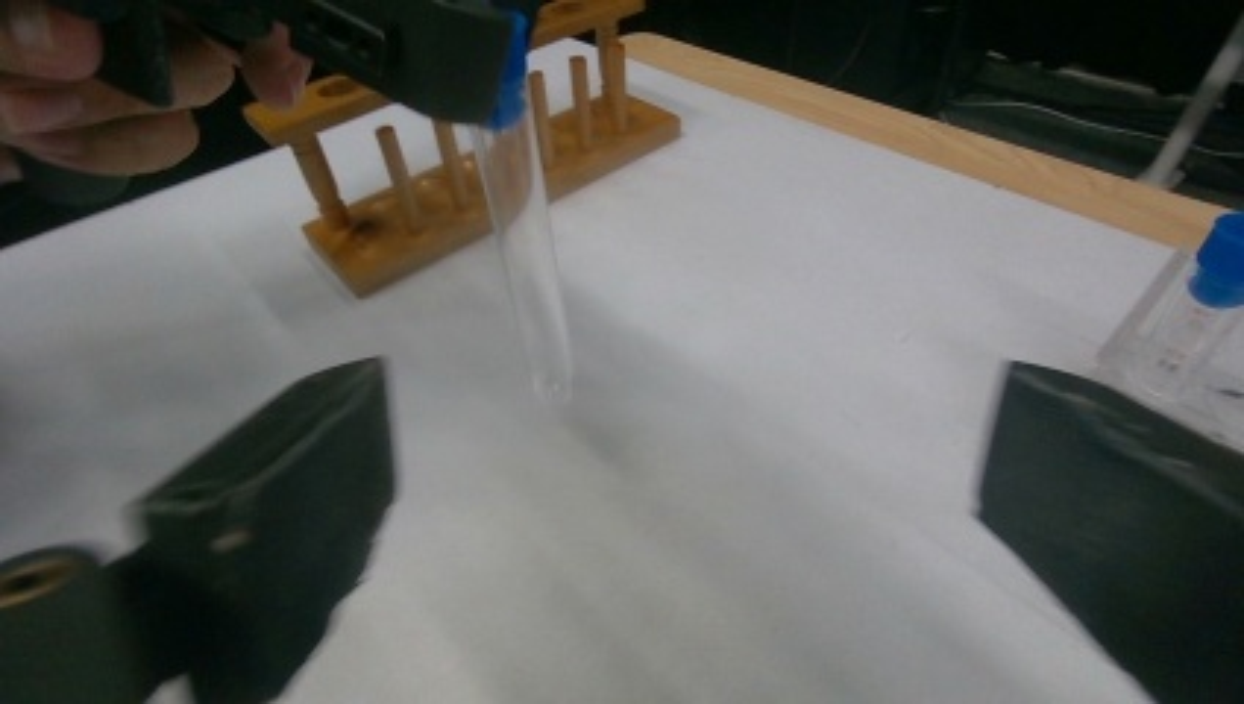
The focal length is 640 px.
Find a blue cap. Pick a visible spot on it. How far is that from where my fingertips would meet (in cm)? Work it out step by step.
Where the fingertips would meet: at (671, 388), depth ≈ 11.2 cm
Blue cap: at (1216, 286), depth ≈ 15.5 cm
Ahead = object depth − fingertip depth = 15.5 − 11.2 = 4.3 cm
Right of the fingertips ≈ 13.7 cm
Down from the fingertips ≈ -2.2 cm
Distance = √(ahead² + right² + down²) = √(4.3² + 13.7² + (-2.2)²) = 14.5 cm
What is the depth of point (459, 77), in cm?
12.1
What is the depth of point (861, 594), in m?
0.21
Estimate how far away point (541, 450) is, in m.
0.26
